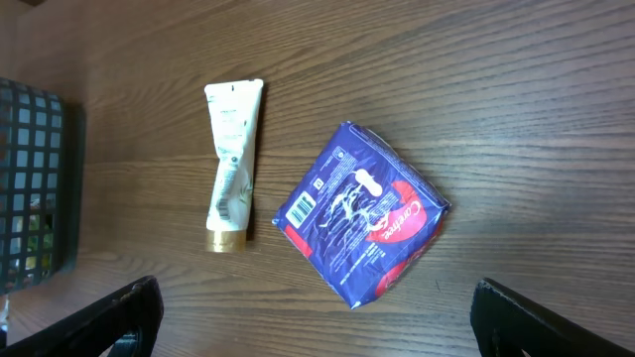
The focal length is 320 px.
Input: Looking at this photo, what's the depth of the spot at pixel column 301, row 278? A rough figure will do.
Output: It's about 38 cm away.
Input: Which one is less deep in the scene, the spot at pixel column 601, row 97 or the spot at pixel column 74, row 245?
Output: The nearer one is the spot at pixel column 601, row 97.
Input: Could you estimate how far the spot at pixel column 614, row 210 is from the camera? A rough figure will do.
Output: The depth is 24 cm.
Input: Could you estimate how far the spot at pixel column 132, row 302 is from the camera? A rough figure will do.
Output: Depth: 8 cm.
